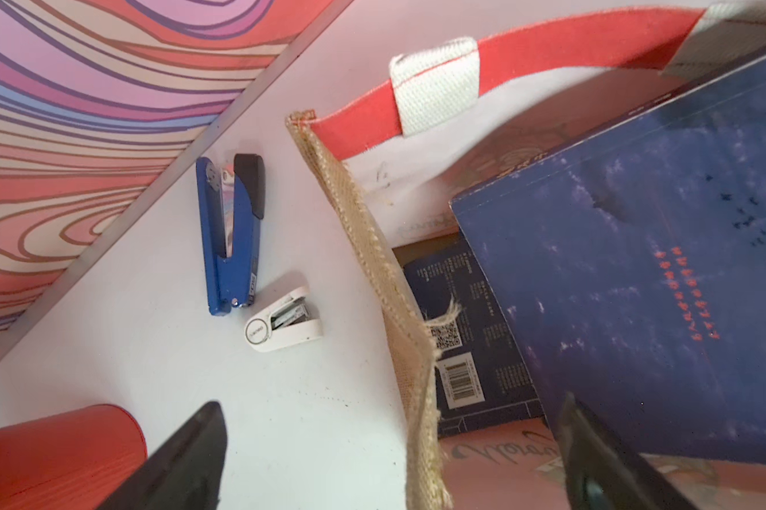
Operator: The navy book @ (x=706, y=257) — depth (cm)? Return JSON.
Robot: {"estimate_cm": 16.6}
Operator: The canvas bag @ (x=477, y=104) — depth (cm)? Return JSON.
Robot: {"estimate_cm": 18.6}
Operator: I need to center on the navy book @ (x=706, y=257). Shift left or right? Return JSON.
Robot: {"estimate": "right"}
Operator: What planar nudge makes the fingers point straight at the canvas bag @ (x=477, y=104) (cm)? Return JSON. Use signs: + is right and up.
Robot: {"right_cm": 4.2, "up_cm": 4.6}
